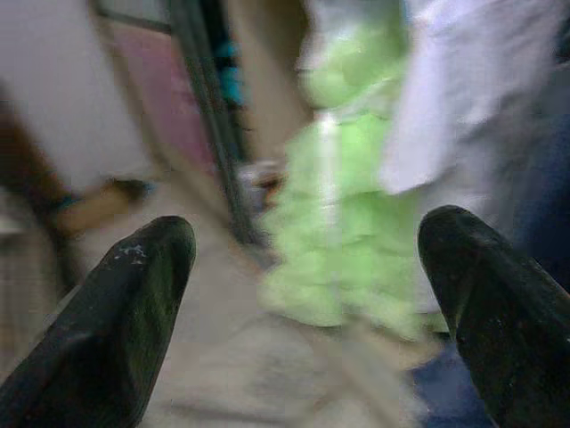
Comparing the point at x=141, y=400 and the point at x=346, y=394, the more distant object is the point at x=346, y=394.
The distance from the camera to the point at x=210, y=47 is 85.3 centimeters.
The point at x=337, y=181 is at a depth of 63.1 centimeters.
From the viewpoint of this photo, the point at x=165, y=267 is 7.9 centimeters away.
